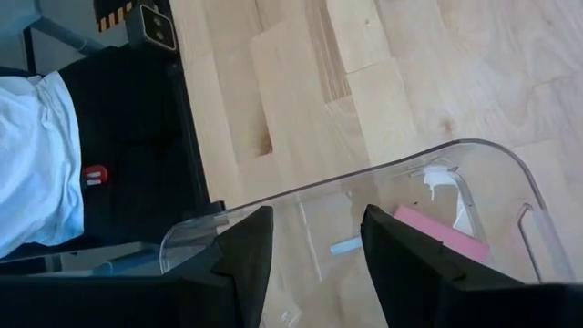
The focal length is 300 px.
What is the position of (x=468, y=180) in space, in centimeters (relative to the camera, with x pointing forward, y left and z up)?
(25.3, -15.3, -1.3)

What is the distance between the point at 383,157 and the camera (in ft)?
0.914

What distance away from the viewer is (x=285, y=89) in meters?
0.314

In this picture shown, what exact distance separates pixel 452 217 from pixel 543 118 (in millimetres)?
106

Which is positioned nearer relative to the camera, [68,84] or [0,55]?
[68,84]

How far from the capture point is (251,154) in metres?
0.327

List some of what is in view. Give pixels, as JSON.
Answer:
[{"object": "pink block", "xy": [437, 234]}]

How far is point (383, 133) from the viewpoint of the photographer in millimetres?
279

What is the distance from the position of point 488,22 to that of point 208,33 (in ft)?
0.946

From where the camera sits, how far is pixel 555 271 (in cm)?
23.2

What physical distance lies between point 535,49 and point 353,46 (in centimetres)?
14.8

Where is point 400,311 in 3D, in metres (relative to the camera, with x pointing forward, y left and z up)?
(0.077, -0.029, -0.038)

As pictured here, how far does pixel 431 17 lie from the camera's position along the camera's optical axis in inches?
10.43

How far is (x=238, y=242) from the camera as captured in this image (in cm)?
7.3

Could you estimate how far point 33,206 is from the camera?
590 mm

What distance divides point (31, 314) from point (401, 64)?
0.969 feet

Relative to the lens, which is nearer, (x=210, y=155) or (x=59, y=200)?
(x=210, y=155)

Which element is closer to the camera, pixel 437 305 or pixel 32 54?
pixel 437 305
